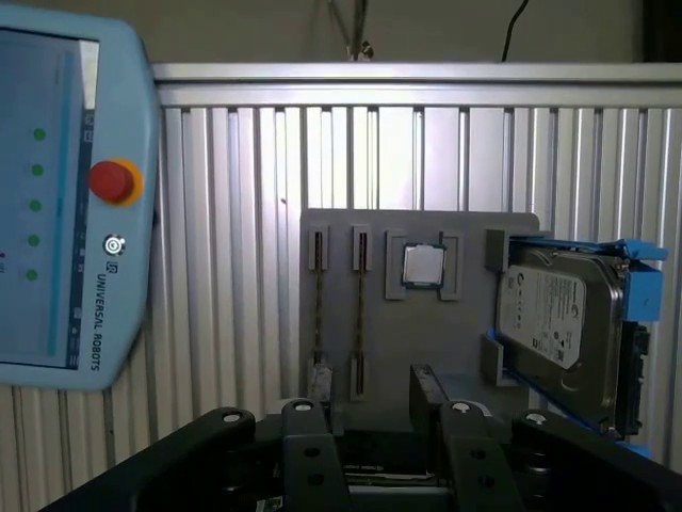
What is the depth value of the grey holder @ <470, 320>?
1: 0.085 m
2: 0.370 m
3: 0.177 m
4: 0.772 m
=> 2
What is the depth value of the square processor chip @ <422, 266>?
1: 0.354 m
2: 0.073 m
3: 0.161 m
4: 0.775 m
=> 1
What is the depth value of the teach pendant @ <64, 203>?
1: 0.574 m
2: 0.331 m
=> 2
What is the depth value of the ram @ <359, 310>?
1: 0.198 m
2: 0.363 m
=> 2
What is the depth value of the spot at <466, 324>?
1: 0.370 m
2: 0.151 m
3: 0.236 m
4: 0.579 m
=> 1
